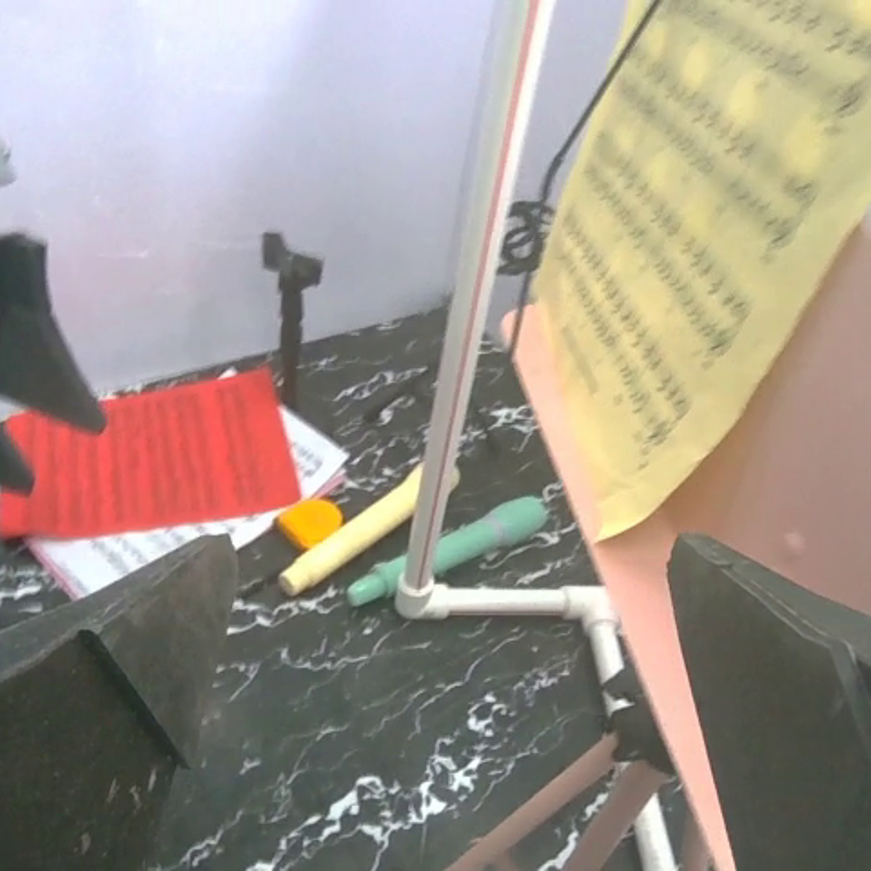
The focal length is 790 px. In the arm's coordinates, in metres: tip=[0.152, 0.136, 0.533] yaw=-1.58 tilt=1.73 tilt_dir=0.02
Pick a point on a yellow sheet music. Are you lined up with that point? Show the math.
Yellow sheet music: pixel (757, 117)
Spot straight below the gripper: below the picture
Error right in the picture ~ 0.097 m
Error up in the picture ~ 0.166 m
Picture right, in the arm's axes = (cos(yaw), sin(yaw)) = (cos(-1.58), sin(-1.58)) = (-0.009, -1.000)
Picture up, in the arm's axes = (-sin(yaw), cos(yaw)) = (1.000, -0.009)
Move = error right * picture right + error up * picture up = 0.097 * (-0.009, -1.000) + 0.166 * (1.000, -0.009) = (0.165, -0.098) m
Goal = tip + move = (0.152, 0.136) + (0.165, -0.098) = (0.317, 0.038) m
Length of the move = sqrt(0.165**2 + (-0.098)**2) = 0.192 m
Lined up (within 0.02 m)? 0.192 >= 0.02, so no
